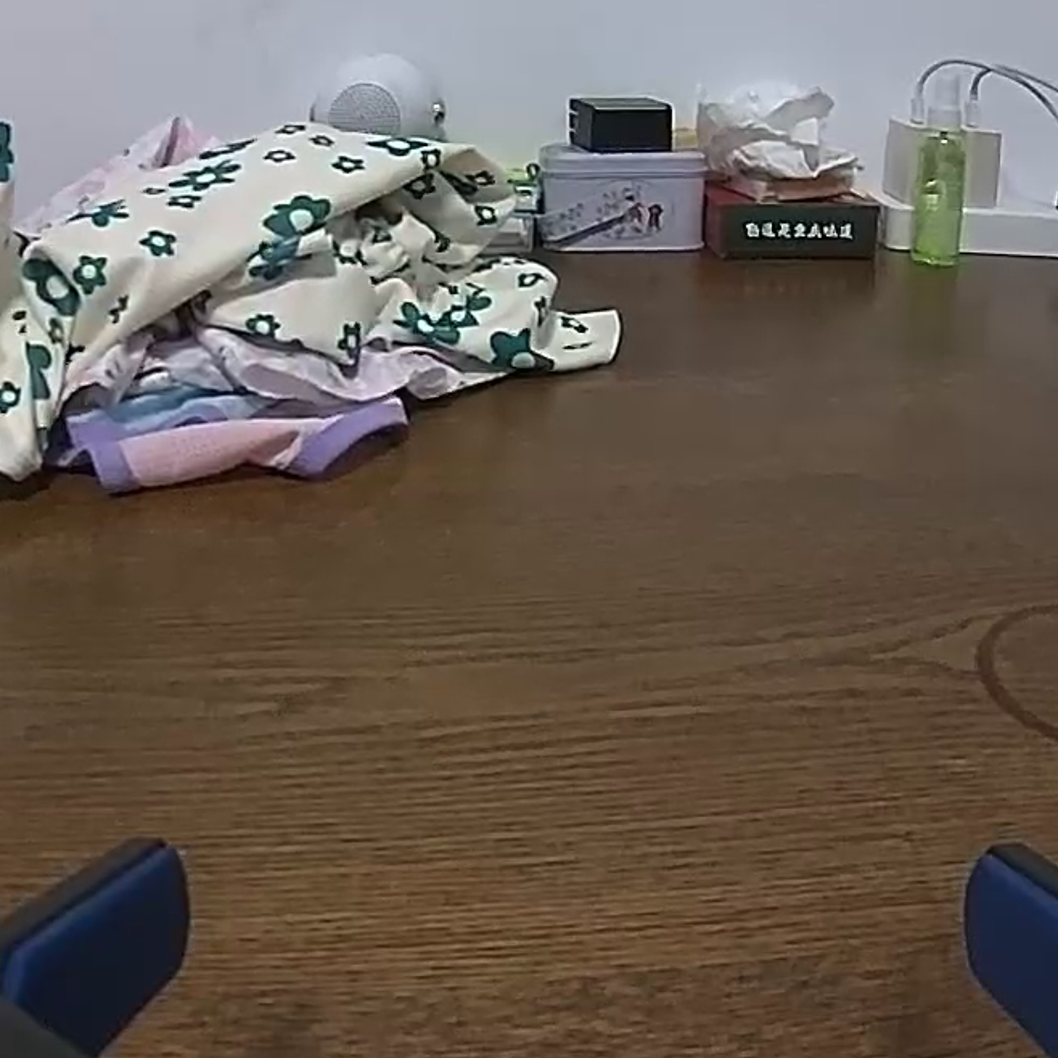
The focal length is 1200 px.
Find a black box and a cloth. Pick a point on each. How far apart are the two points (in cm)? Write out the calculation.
Black box: pixel (602, 123), depth ≈ 72.4 cm
Cloth: pixel (307, 238), depth ≈ 45.2 cm
Gap across the image ≈ 19.4 cm
Depth gap = 72.4 − 45.2 = 27.2 cm
Straight-line distance = √(gap across the image² + depth gap²) = √(19.4² + 27.2²) = 33.4 cm
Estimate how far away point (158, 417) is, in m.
0.42
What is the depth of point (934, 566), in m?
0.36
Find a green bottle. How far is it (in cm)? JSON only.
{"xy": [943, 145], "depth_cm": 71.3}
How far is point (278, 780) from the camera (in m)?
0.26
